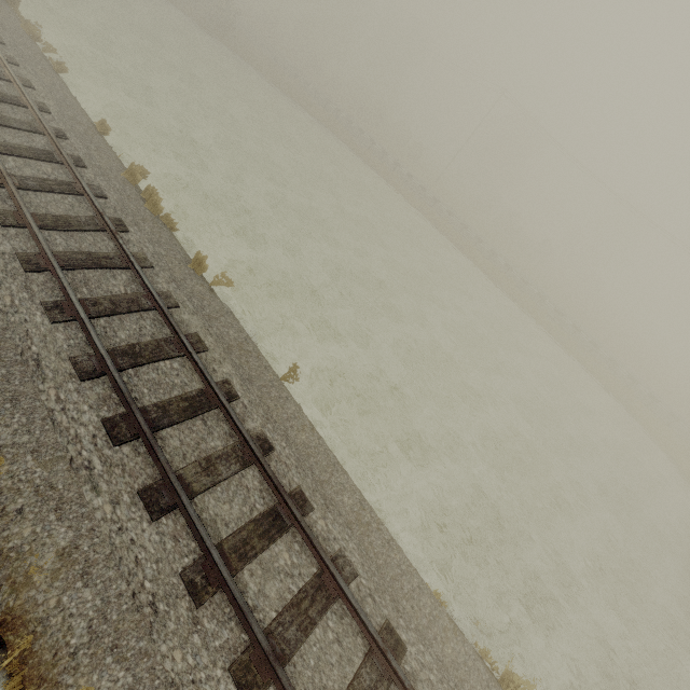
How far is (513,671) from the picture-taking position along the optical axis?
319 inches

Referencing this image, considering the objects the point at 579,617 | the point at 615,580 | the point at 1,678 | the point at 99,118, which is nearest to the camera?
the point at 1,678

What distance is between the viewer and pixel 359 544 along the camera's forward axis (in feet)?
23.2

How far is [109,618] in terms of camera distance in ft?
15.0

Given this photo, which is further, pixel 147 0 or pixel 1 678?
pixel 147 0

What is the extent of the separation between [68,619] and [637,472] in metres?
25.5

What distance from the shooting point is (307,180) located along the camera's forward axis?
76.0 feet

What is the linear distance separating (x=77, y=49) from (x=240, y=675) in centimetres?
2660

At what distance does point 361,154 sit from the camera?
111ft

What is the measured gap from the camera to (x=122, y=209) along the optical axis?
9703mm

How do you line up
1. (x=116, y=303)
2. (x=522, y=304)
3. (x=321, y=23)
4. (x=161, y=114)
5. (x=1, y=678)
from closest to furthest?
1. (x=1, y=678)
2. (x=116, y=303)
3. (x=161, y=114)
4. (x=522, y=304)
5. (x=321, y=23)

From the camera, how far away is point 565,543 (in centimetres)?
1217

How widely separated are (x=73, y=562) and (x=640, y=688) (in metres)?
14.5

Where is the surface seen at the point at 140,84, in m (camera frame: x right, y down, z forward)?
(-11.29, -14.39, 19.06)

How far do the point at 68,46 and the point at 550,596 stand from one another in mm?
30874

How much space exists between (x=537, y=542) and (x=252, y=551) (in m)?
10.3

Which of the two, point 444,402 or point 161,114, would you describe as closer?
point 444,402

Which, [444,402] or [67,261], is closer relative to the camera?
[67,261]

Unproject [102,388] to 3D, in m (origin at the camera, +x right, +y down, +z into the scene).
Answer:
(-4.40, 0.79, 6.27)

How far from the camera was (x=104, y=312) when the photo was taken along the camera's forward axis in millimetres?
7223

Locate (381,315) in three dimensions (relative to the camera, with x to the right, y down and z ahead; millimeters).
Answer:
(1722, -1414, 16453)
